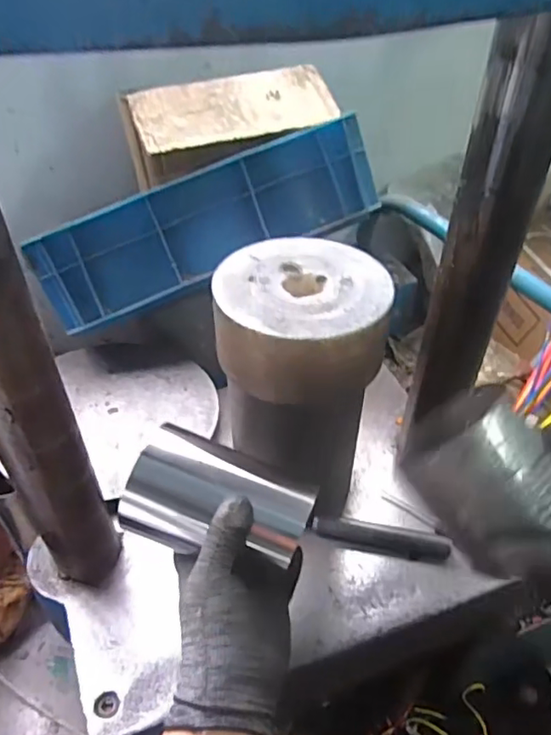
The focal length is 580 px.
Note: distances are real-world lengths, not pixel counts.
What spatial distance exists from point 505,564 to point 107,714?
0.360 meters

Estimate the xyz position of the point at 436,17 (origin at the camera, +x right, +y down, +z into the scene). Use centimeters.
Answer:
(7.6, -15.9, 29.7)

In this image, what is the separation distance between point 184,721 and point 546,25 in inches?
19.40

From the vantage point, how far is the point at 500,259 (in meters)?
0.501

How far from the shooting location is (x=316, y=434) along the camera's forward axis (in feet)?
1.718

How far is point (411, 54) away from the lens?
109.0 cm

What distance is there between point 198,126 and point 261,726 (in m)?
0.660

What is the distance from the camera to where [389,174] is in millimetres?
1181

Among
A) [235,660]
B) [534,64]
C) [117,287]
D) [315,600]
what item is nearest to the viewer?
[235,660]

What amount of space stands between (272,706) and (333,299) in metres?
0.305

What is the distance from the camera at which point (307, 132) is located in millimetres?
760

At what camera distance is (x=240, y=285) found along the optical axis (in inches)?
19.28

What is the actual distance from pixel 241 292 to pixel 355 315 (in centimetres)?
9.4

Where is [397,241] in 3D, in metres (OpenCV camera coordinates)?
(0.228, -0.223, 1.115)

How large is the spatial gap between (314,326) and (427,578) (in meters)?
0.295

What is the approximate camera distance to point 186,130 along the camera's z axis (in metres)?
0.745

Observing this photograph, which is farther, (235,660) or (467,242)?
(467,242)

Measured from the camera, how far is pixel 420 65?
1.095 m

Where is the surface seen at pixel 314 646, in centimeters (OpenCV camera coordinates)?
(3.6, 25.7, 49.6)

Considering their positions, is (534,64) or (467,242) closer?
(534,64)

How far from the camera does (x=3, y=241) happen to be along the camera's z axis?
363mm

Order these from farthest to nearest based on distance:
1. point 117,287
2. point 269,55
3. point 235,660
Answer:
point 269,55
point 117,287
point 235,660

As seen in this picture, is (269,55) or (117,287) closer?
(117,287)
